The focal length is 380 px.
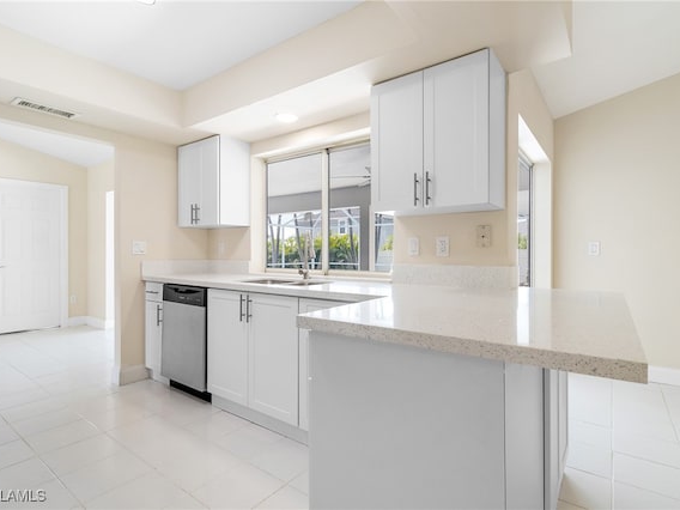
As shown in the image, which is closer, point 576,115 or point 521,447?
point 521,447

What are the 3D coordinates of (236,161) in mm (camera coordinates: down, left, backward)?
(-904, 993, -3648)

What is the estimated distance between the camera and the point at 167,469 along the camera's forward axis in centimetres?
203

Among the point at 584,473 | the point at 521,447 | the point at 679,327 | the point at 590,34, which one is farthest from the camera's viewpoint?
the point at 679,327

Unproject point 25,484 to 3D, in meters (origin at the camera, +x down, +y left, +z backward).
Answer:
(1.14, 1.56, -1.90)

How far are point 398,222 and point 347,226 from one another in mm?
864

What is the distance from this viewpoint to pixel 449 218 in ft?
7.74

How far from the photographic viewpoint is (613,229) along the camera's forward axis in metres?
3.60

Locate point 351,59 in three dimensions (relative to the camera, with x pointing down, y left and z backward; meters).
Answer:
(-1.12, -0.07, -2.16)

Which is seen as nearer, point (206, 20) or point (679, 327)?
point (206, 20)

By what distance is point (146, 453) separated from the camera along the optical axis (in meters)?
2.19

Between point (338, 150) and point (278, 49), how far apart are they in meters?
1.03

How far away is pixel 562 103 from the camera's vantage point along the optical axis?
11.6 feet

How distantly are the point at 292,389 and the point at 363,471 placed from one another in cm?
131

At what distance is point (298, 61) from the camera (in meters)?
2.43

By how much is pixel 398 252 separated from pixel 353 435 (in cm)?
159

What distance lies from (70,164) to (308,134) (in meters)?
4.59

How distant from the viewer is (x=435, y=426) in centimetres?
98

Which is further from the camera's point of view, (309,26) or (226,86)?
(226,86)

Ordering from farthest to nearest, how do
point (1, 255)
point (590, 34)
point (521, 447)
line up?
point (1, 255) → point (590, 34) → point (521, 447)

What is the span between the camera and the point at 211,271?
4129 millimetres

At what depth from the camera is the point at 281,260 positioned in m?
3.81

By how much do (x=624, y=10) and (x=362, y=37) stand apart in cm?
164
